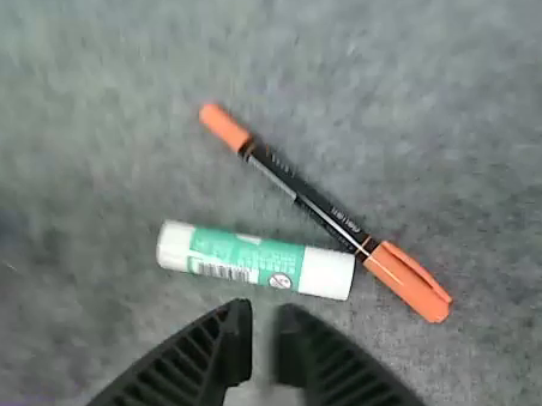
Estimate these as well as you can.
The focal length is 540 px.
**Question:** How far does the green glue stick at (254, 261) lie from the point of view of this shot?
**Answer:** 232 millimetres.

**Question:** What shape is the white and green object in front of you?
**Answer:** It is a cylinder, like a short tube.

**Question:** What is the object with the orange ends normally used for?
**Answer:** Writing or marking

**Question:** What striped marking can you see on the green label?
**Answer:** There is a black-and-white barcode printed on the green label.

